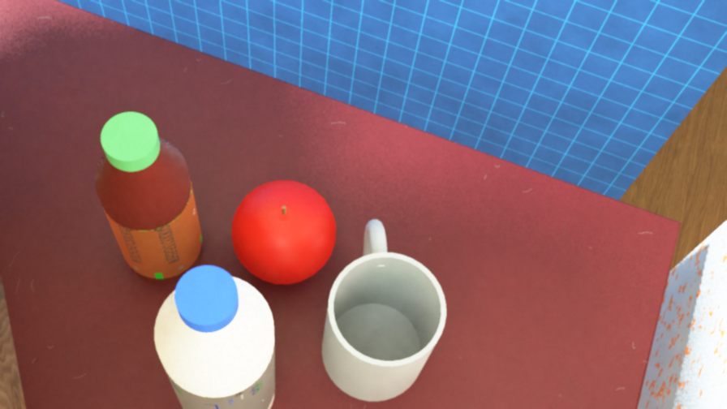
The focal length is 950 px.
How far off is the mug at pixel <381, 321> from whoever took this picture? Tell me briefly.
It's roughly 26.0 inches from the lens.
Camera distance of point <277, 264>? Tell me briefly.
About 24.5 inches.
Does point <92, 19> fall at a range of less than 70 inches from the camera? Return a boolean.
true
